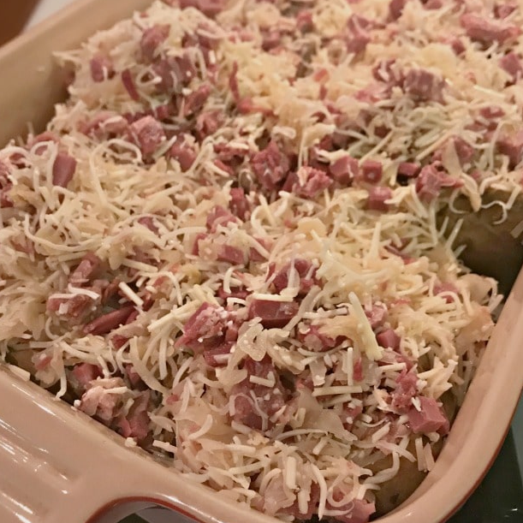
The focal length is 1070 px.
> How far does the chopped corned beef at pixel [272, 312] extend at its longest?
0.015 m
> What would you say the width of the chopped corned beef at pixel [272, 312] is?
0.009 m
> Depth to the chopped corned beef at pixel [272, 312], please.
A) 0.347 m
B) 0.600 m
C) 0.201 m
A)
